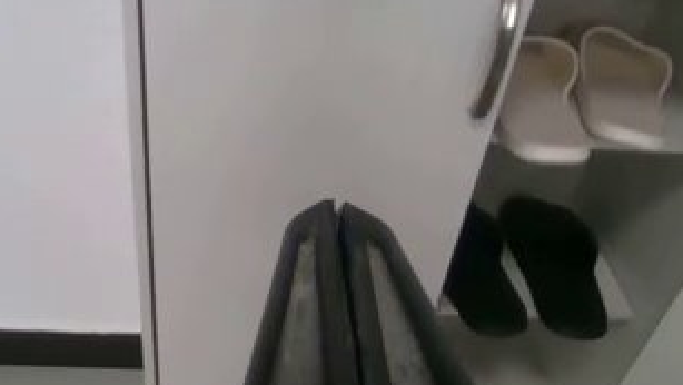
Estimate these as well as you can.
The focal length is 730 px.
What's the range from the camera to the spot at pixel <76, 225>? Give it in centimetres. I'd estimate 97.2 cm.
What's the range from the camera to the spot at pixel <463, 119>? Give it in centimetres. I'd estimate 59.0 cm.
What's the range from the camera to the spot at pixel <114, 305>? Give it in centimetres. I'd estimate 107.0 cm.
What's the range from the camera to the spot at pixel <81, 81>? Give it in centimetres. I'd estimate 85.2 cm.
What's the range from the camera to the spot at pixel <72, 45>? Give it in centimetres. I'd estimate 82.7 cm.
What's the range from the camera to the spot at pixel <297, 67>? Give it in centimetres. I'd estimate 53.9 cm.
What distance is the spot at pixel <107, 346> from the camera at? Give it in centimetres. About 110.1 cm from the camera.
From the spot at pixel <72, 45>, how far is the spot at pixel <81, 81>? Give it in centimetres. It comes to 4.5 cm.
